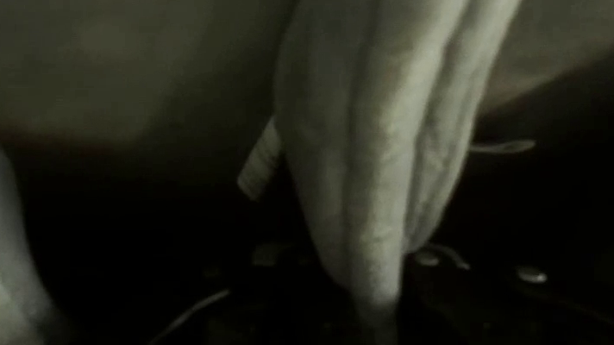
- From the camera, how far is the spot at (x=585, y=0)? [cm] Round it. Digits only.
= 12
- Is it more than 20 centimetres from the camera to the slippers @ (x=390, y=64)?
= No.
- What's the camera's distance to the spot at (x=308, y=181)? [cm] Round it. Digits only.
= 11
